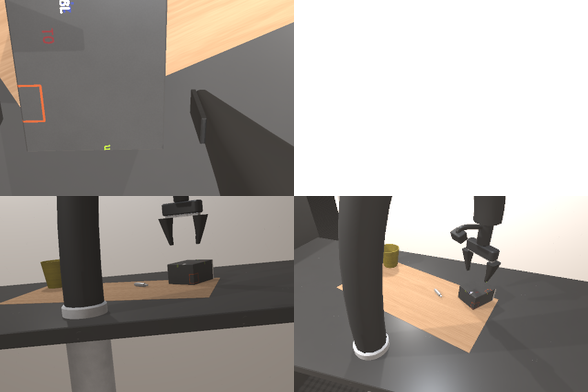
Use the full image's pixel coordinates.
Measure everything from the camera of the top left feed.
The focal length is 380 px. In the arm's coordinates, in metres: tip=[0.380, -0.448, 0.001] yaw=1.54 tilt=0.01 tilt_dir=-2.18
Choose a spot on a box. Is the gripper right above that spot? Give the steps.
Box: pixel (89, 56)
Spot straight below the gripper: (100, 56)
Error right in the picture ≈ -0.005 m
Error up in the picture ≈ 0.000 m
Picture right, in the arm's axes = (cos(yaw), sin(yaw)) = (cos(1.54), sin(1.54)) = (0.031, 1.000)
Picture up, in the arm's axes = (-sin(yaw), cos(yaw)) = (-1.000, 0.031)
Move = error right × picture right + error up × picture up = -0.005 × (0.031, 1.000) + 0.000 × (-1.000, 0.031) = (0.000, -0.005) m
Goal = tip + move = (0.380, -0.448) + (0.000, -0.005) = (0.380, -0.453) m
Length of the move = √(0.000² + (-0.005)²) = 0.005 m
Lined up (within 0.02 m)? 0.005 < 0.02, so yes
